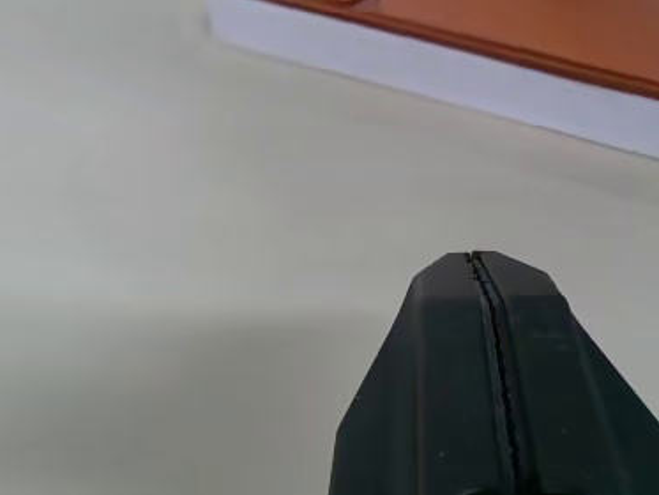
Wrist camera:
Input: Give me the depth of the white box at pixel (513, 96). Report lengths in centimetres.
Output: 20.9 cm.
Input: Work out how far the spot at (560, 184) is from the camera's viewpoint. Report lengths in centimetres.
Output: 20.4 cm.
Input: Give me the depth of the spot at (283, 9). Report lengths in centimetres.
Output: 22.4 cm.
Input: Find the depth of the spot at (490, 46). Report lengths in centimetres.
Output: 20.5 cm.
Input: 40 cm: is the spot at (357, 75) farther than that from the camera?
Output: No.
